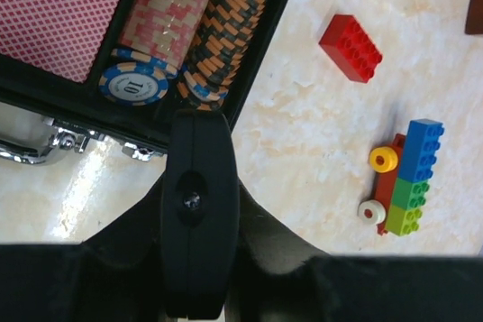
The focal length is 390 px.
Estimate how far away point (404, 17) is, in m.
0.40
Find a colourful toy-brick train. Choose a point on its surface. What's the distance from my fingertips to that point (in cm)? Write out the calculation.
Where the fingertips would meet: pixel (200, 179), depth: about 14.9 cm
Colourful toy-brick train: pixel (402, 161), depth: about 41.4 cm
Forward = object depth - fingertip depth = 41.4 - 14.9 = 26.5 cm
Right of the fingertips: about 21.6 cm
Down from the fingertips: about 1.7 cm
Straight-line distance = sqrt(forward^2 + right^2 + down^2) = sqrt(26.5^2 + 21.6^2 + 1.7^2) = 34.2 cm
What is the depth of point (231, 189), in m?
0.08
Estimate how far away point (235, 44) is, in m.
0.24
